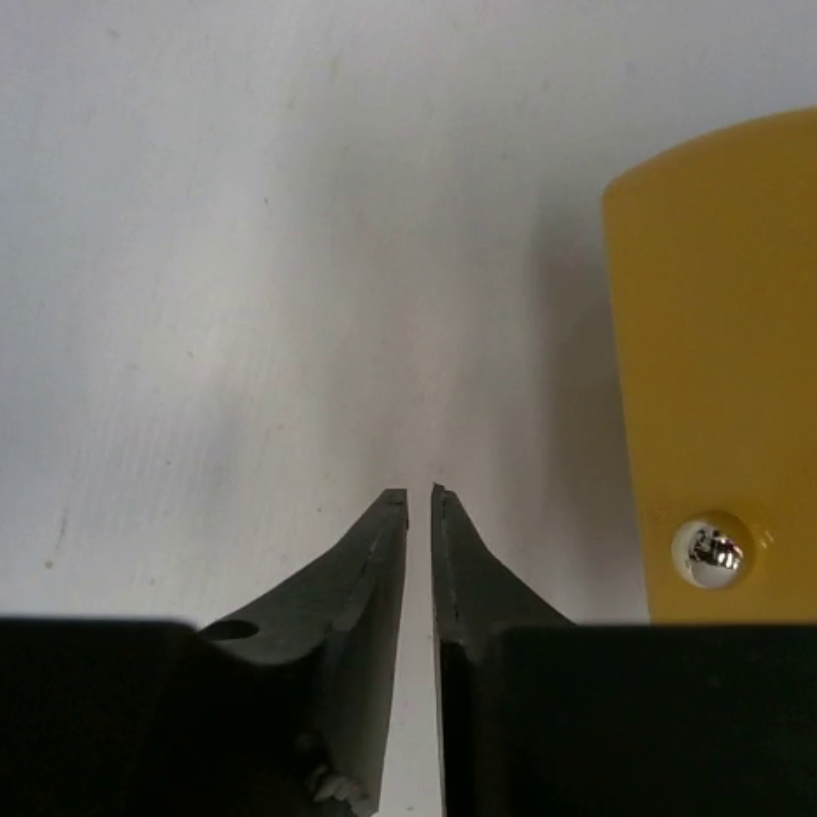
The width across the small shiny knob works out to 1.9 centimeters.
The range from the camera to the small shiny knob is 18.7 centimeters.
